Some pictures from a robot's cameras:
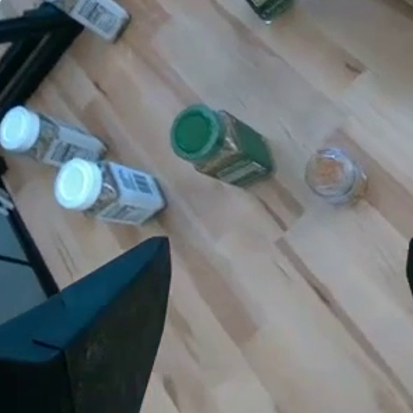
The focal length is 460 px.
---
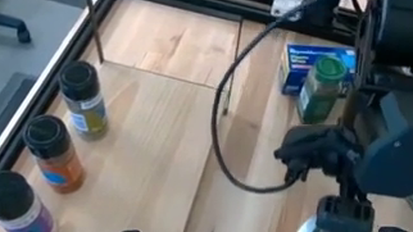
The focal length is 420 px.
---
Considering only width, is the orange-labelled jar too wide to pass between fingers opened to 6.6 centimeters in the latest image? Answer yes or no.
no
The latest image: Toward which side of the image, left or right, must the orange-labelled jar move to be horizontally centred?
right
